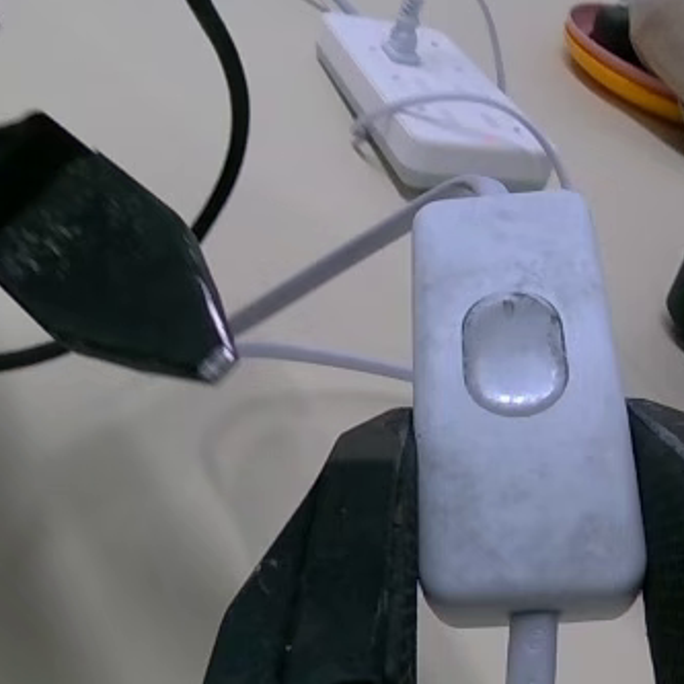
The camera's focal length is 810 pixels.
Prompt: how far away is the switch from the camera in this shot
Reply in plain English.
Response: The camera is 91 millimetres from the switch.

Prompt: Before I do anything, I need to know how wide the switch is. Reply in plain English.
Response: I'd estimate 12 millimetres.

